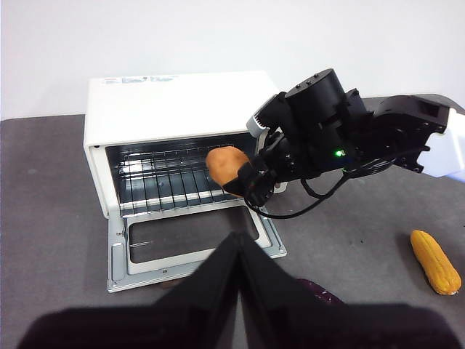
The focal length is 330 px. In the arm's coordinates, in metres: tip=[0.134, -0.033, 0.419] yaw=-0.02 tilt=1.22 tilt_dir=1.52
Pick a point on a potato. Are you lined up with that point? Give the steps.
Potato: pixel (227, 166)
Where the gripper would land, going straight down: below the image
Offset right in the image ≈ 0.000 m
Offset up in the image ≈ 0.328 m
Image right, in the arm's axes = (cos(yaw), sin(yaw)) = (cos(-0.02), sin(-0.02)) = (1.000, -0.020)
Image up, in the arm's axes = (-sin(yaw), cos(yaw)) = (0.020, 1.000)
Move = offset right × image right + offset up × image up = 0.000 × (1.000, -0.020) + 0.328 × (0.020, 1.000) = (0.007, 0.328) m
Goal = tip + move = (0.134, -0.033) + (0.007, 0.328) = (0.141, 0.295) m
Length of the move = √(0.007² + 0.328²) = 0.328 m
Lined up (within 0.02 m)? 0.328 ≥ 0.02, so no
